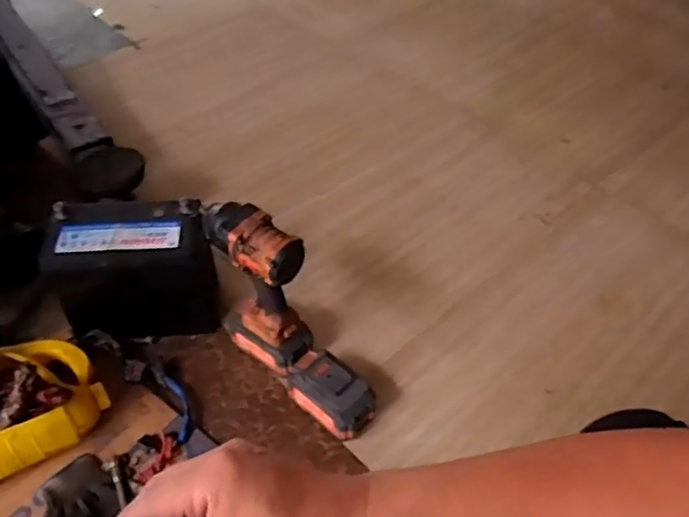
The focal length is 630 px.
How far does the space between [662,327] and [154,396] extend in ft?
2.811

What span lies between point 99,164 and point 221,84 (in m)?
0.542

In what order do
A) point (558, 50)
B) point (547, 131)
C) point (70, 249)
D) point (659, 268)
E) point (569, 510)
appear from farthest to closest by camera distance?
point (558, 50) > point (547, 131) > point (659, 268) > point (70, 249) > point (569, 510)

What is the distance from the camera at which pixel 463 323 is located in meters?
1.091

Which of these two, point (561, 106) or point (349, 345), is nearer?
point (349, 345)

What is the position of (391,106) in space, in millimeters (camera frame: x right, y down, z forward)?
(116, -376, 1565)

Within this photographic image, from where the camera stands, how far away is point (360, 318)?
1104 mm

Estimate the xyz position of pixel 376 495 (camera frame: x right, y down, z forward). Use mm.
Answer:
(16, 123, 327)

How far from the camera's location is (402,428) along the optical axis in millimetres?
964

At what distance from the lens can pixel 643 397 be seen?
3.350 ft

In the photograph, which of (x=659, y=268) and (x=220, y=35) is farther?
(x=220, y=35)

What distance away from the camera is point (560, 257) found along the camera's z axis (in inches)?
46.52

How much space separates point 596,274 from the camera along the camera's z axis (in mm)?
1148

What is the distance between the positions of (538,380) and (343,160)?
2.246 feet

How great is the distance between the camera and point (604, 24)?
1.888 meters

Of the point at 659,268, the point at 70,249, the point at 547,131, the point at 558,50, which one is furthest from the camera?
the point at 558,50

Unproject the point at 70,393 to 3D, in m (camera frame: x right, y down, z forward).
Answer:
(-0.382, 0.188, 0.878)

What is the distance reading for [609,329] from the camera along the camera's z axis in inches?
42.81

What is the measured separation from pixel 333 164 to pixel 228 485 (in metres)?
1.194

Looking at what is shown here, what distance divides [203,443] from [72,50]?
124.9cm

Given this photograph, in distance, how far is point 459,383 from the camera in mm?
1020

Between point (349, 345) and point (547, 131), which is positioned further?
point (547, 131)

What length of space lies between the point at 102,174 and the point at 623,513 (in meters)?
1.062
